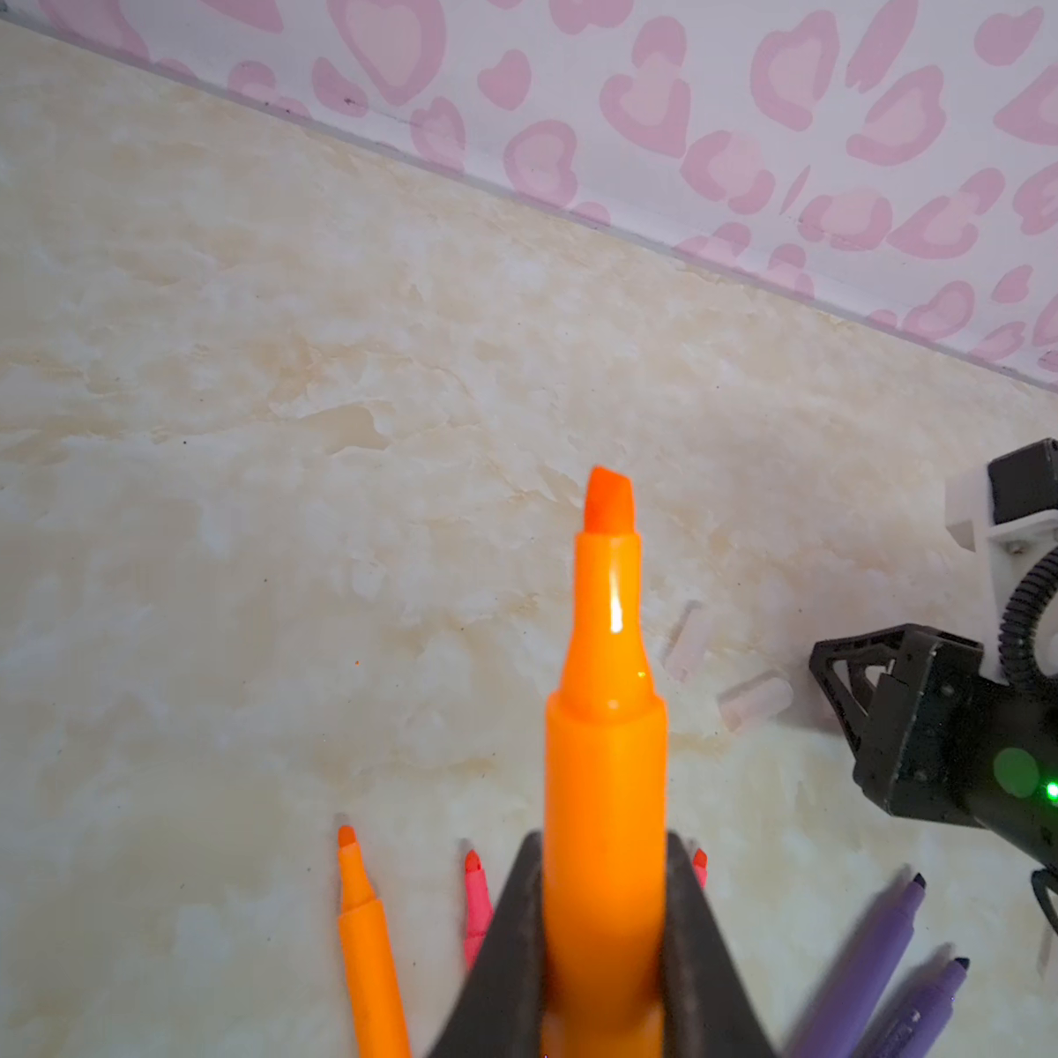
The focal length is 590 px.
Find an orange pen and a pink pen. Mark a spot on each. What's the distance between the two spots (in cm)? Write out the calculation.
Orange pen: pixel (605, 718), depth ≈ 6.7 cm
Pink pen: pixel (475, 868), depth ≈ 22.6 cm
Gap across the image ≈ 11.2 cm
Depth gap = 22.6 − 6.7 = 15.9 cm
Straight-line distance = √(gap across the image² + depth gap²) = √(11.2² + 15.9²) = 19.4 cm
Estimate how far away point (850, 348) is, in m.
0.489
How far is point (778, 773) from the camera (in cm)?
29.3
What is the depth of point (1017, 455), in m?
0.242
